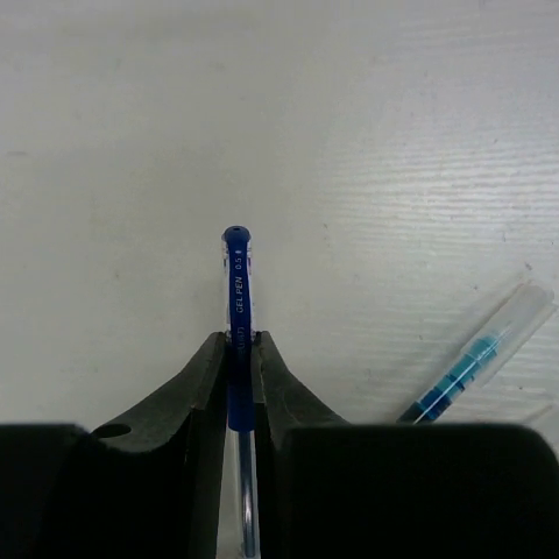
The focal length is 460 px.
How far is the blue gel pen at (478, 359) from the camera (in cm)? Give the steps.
Actual size ≈ 1.5 cm
Edge pixels: (464, 346), (493, 373)
Size in pixels = √((493 - 464)² + (373 - 346)²) = 40 px
Depth = focal length × actual size / size in pixels = 460 × 1.5 / 40 = 17.2 cm
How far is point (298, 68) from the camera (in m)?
0.202
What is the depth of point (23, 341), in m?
0.219
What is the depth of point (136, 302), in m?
0.209
